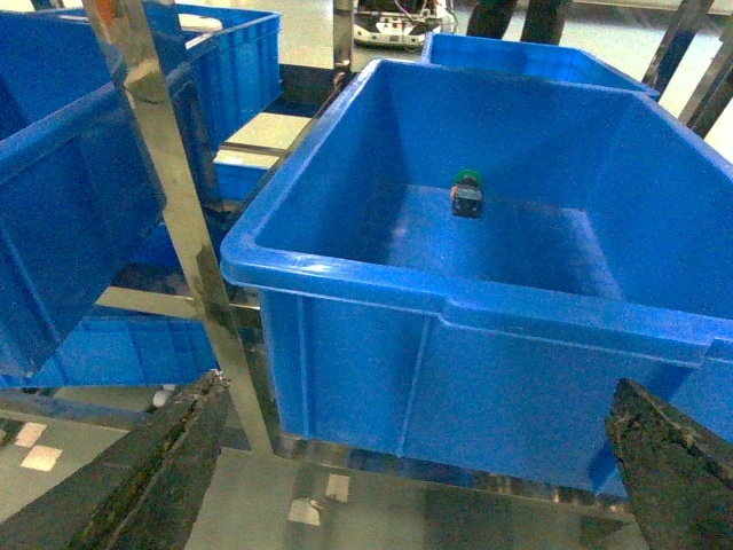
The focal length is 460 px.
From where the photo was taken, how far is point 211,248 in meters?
0.404

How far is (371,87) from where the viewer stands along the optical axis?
53.9 cm

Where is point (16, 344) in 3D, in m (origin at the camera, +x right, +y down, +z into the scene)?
(-0.271, 0.045, 0.344)

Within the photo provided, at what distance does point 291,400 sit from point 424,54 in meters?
0.702

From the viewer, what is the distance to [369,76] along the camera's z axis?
1.758 feet

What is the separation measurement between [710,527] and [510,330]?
14.1 cm

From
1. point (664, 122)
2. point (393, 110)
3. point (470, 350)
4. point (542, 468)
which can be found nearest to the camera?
point (470, 350)

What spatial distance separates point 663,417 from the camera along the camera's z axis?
83 mm

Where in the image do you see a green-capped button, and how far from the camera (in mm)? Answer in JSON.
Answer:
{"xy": [465, 193], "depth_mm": 619}

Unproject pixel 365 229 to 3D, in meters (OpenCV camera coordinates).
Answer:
(-0.012, -0.071, 0.587)

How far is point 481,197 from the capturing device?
62.4 cm

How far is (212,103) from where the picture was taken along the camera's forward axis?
70.6 centimetres

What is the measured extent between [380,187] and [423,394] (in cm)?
44.7

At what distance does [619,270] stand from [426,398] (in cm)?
37.0

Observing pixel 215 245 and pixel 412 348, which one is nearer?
pixel 412 348

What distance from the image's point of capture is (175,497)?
0.262 feet

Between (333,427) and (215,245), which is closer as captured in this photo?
(333,427)

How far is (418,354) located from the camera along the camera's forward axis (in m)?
0.250
